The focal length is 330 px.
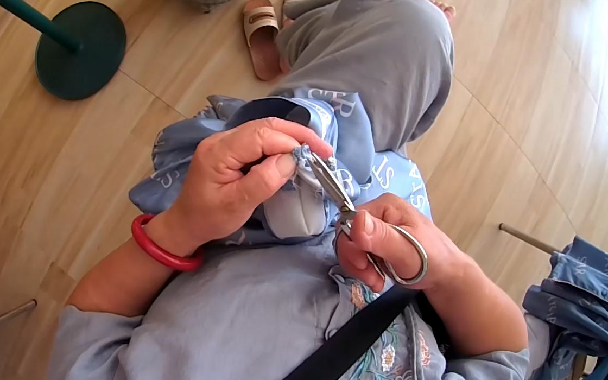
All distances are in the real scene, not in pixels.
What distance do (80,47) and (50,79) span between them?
135mm

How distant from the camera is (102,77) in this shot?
0.746 metres

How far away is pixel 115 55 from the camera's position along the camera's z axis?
29.34 inches

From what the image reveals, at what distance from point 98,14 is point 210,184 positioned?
869 millimetres

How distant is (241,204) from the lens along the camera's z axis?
22.2 cm

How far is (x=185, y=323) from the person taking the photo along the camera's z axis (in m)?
0.220

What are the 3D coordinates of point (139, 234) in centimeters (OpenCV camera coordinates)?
(-13.8, 4.0, 25.6)

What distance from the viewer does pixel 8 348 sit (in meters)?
0.814

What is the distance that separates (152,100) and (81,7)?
38.7cm

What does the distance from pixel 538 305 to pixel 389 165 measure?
1.862 ft

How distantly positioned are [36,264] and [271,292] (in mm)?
941

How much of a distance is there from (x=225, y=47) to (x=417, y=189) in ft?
2.201

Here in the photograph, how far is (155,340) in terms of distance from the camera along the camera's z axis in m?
0.208

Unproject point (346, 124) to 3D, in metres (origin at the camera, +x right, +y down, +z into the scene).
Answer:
(0.040, -0.059, 0.300)

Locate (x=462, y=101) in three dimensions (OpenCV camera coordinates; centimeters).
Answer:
(51.6, -26.6, 95.3)

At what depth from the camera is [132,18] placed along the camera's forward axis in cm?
75.6

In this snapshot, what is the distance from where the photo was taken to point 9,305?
74.3cm

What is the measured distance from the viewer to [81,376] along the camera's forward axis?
18.0 centimetres
